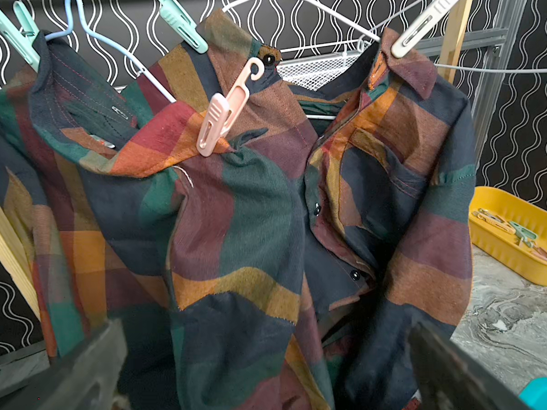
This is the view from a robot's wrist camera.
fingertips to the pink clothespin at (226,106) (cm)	12.9
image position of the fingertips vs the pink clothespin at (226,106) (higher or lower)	lower
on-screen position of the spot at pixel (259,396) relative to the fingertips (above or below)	below
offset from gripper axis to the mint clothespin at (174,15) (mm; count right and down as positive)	[-86, -79]
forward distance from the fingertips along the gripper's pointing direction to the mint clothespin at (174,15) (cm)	25.2
